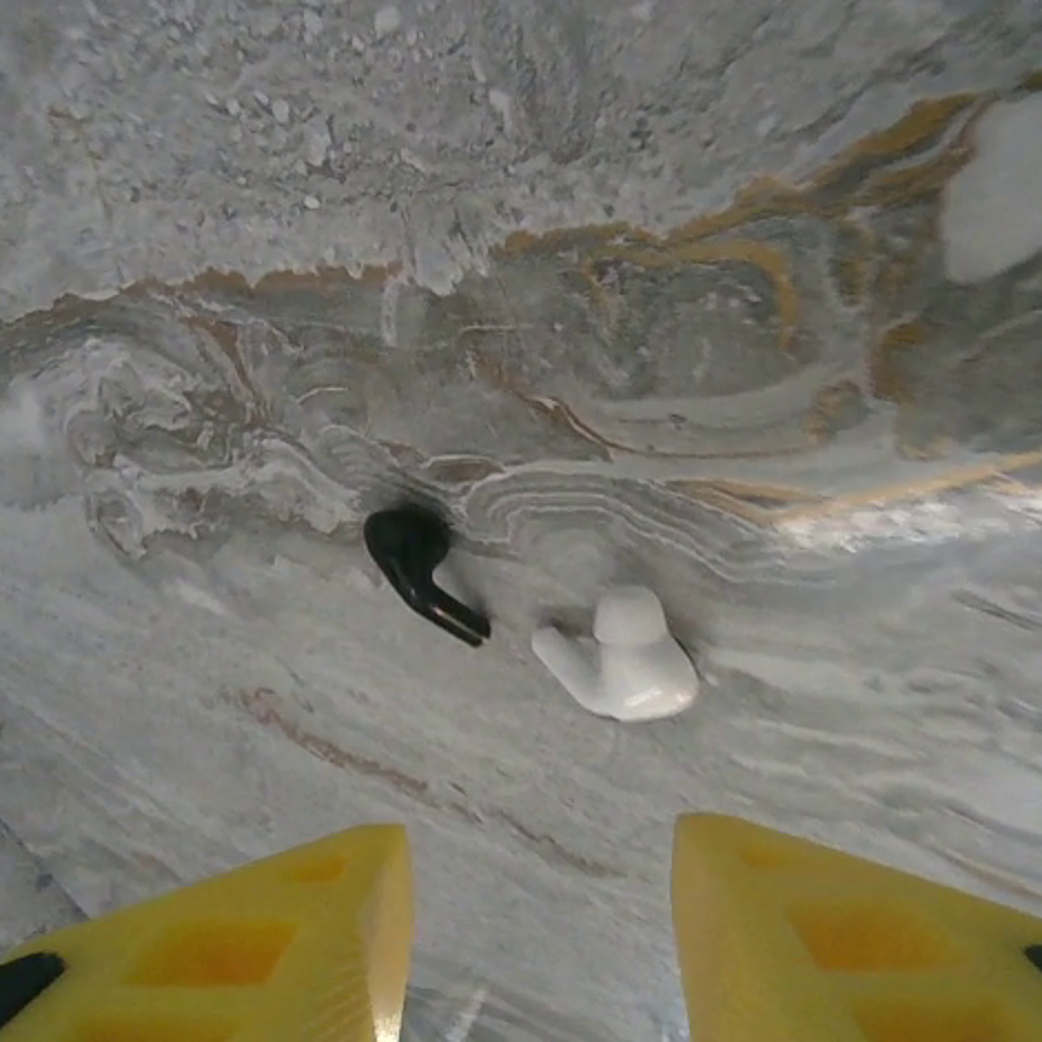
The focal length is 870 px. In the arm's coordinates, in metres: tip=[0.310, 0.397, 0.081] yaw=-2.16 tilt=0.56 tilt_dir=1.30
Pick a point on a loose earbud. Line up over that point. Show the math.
Loose earbud: at (619, 661)
Where the gripper would land: (737, 568)
Error right in the image ≈ -0.014 m
Error up in the image ≈ -0.015 m
Image right, in the arm's axes = (cos(yaw), sin(yaw)) = (cos(-2.16), sin(-2.16)) = (-0.556, -0.831)
Image up, in the arm's axes = (-sin(yaw), cos(yaw)) = (0.831, -0.556)
Move = error right × image right + error up × image up = -0.014 × (-0.556, -0.831) + (-0.015) × (0.831, -0.556) = (-0.005, 0.020) m
Goal = tip + move = (0.310, 0.397) + (-0.005, 0.020) = (0.305, 0.417) m
Distance to move = √((-0.005)² + 0.020²) = 0.021 m
Lined up before moving (within 0.02 m)? 0.021 ≥ 0.02, so no
